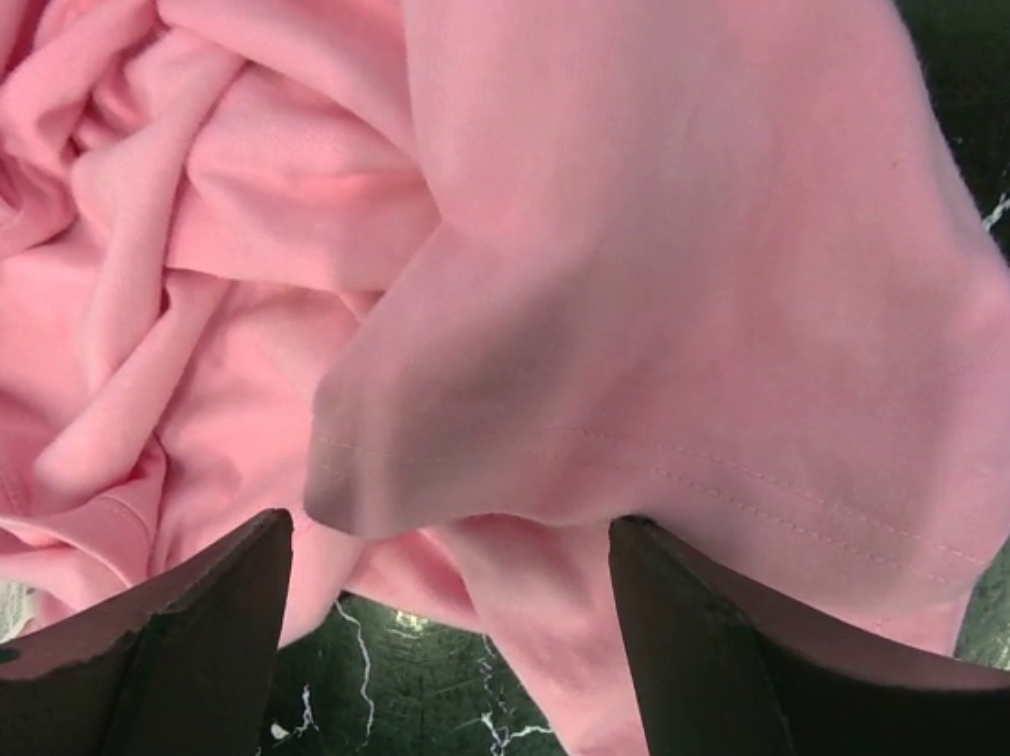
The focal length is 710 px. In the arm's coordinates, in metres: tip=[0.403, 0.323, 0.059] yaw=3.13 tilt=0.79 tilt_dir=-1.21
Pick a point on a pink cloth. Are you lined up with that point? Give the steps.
Pink cloth: pixel (462, 279)
Going straight down, the gripper lands at: (447, 528)
Error right in the picture ~ 0.009 m
Error up in the picture ~ 0.050 m
Picture right, in the arm's axes = (cos(yaw), sin(yaw)) = (cos(3.13), sin(3.13)) = (-1.000, 0.012)
Picture up, in the arm's axes = (-sin(yaw), cos(yaw)) = (-0.012, -1.000)
Move = error right * picture right + error up * picture up = 0.009 * (-1.000, 0.012) + 0.050 * (-0.012, -1.000) = (-0.010, -0.050) m
New position = tip + move = (0.403, 0.323) + (-0.010, -0.050) = (0.393, 0.273) m
Distance to move = sqrt((-0.010)**2 + (-0.050)**2) = 0.051 m
Lined up (within 0.02 m)? 0.051 >= 0.02, so no
